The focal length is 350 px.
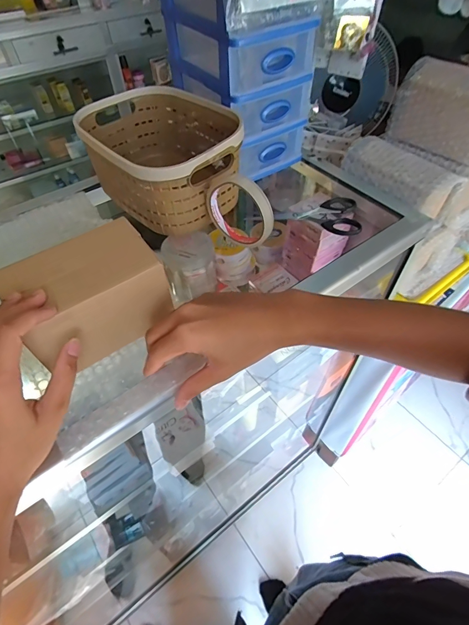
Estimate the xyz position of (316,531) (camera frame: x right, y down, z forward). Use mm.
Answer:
(265, 709, 1138)

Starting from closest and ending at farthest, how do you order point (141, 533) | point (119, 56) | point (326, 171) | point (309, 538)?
point (326, 171) → point (141, 533) → point (309, 538) → point (119, 56)

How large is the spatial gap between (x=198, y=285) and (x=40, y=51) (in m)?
1.324

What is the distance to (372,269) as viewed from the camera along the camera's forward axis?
580 millimetres

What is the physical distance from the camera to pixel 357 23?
20.43 inches

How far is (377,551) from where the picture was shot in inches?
43.11

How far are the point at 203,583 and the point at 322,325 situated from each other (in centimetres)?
112.2

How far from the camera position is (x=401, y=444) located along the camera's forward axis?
1.281 meters

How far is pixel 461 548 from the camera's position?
111.3 centimetres

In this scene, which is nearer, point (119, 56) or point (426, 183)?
point (426, 183)

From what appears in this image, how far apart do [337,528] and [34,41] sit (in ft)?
6.585

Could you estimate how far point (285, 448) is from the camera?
112.2 cm

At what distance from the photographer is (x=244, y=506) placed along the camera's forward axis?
105.9cm

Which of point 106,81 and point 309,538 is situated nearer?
point 309,538

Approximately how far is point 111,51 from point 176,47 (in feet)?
4.108

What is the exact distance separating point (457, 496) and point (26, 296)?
1432 mm

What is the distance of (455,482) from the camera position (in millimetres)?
1199

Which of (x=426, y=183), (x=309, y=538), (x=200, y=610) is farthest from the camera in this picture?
(x=309, y=538)

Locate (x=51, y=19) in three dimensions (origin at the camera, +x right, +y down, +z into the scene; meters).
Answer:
(-0.706, -1.131, 1.355)

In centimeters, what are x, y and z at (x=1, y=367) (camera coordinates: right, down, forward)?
(-15.7, 3.7, 23.7)

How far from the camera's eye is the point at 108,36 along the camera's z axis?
55.18 inches

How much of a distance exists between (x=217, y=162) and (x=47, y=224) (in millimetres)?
241
